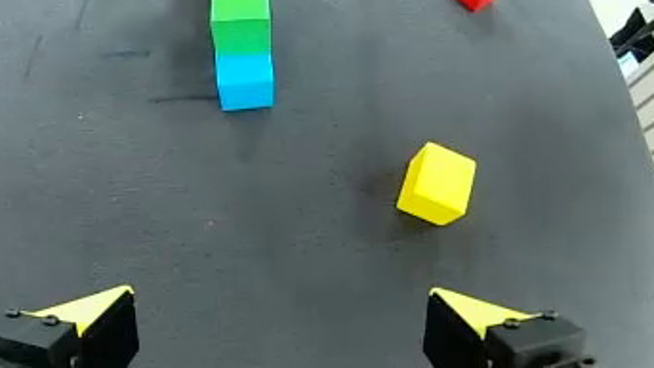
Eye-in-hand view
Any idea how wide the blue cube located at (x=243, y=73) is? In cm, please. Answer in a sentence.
Width-wise, the blue cube located at (x=243, y=73) comes in at 3.0 cm.
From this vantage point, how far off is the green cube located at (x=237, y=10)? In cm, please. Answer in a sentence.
The distance between the lens and the green cube located at (x=237, y=10) is 19.2 cm.
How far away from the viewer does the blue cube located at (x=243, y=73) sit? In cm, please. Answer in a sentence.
The blue cube located at (x=243, y=73) sits 21.3 cm from the camera.
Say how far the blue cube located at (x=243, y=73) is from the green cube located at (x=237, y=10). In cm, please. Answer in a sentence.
The segment joining the blue cube located at (x=243, y=73) and the green cube located at (x=237, y=10) has a length of 3.5 cm.
